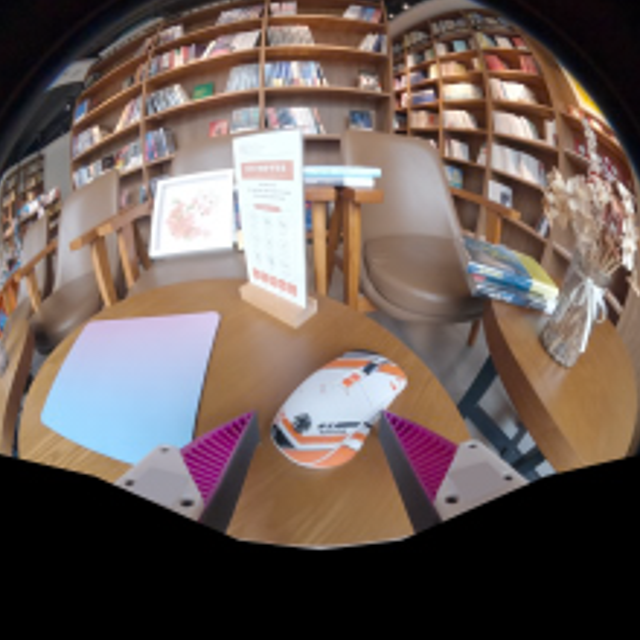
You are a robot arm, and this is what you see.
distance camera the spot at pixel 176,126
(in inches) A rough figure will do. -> About 48 inches
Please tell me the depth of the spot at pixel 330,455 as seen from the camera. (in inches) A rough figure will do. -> About 6 inches
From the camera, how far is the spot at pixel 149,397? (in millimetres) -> About 203 millimetres
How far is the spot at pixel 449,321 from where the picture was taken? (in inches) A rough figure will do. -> About 22 inches
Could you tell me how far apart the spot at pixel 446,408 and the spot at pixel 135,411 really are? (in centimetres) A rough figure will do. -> About 30 centimetres
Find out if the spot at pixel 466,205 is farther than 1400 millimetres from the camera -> Yes
